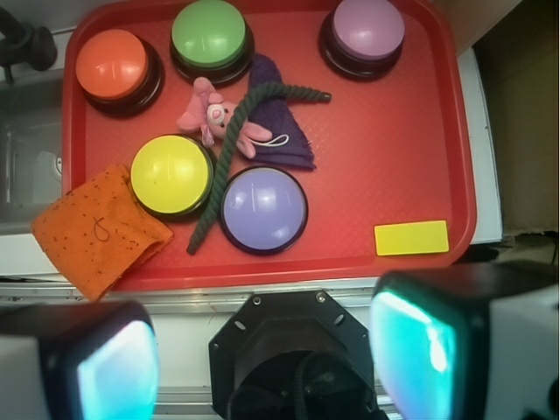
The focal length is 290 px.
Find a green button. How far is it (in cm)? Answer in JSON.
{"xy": [208, 34], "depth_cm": 26.3}
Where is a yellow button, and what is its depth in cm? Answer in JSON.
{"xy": [171, 174], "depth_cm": 25.9}
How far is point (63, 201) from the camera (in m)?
0.266
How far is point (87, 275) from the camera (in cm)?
25.4
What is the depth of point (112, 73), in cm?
26.4
